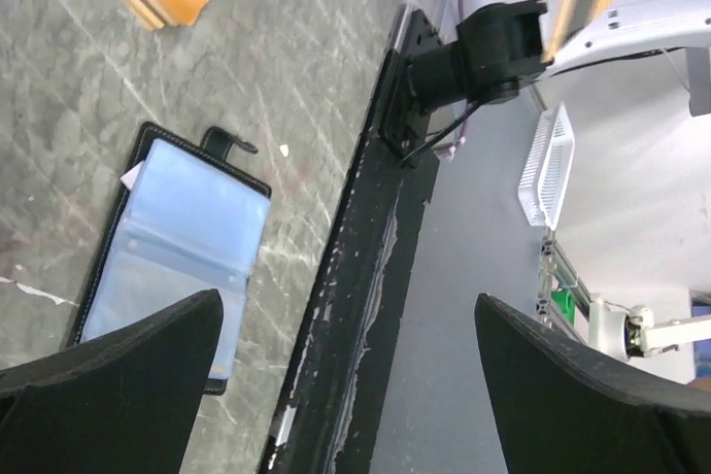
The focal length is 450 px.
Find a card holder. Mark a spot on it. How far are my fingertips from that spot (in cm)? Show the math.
Where the fingertips would meet: at (346, 302), depth ~ 14.9 cm
Card holder: at (178, 244), depth ~ 28.3 cm
Ahead = object depth - fingertip depth = 28.3 - 14.9 = 13.4 cm
Right of the fingertips ~ -11.3 cm
Down from the fingertips ~ -2.1 cm
Total distance = sqrt(ahead**2 + right**2 + down**2) = sqrt(13.4**2 + (-11.3)**2 + (-2.1)**2) = 17.7 cm
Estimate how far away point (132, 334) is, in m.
0.101
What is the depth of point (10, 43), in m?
0.231
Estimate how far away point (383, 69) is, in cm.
48.8
